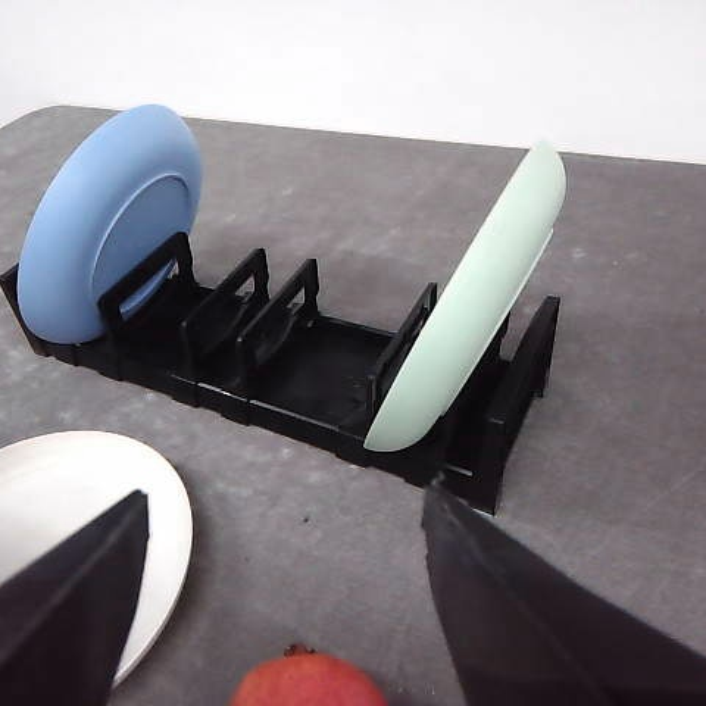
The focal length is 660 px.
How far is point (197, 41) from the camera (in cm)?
83.2
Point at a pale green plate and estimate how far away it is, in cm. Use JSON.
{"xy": [500, 258], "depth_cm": 29.7}
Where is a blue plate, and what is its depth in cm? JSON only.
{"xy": [125, 191], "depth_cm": 43.7}
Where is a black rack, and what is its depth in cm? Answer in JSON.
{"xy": [302, 374], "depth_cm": 49.7}
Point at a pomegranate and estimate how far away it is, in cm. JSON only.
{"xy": [305, 677], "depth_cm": 27.4}
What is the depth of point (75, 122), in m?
0.964
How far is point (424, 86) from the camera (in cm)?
73.1
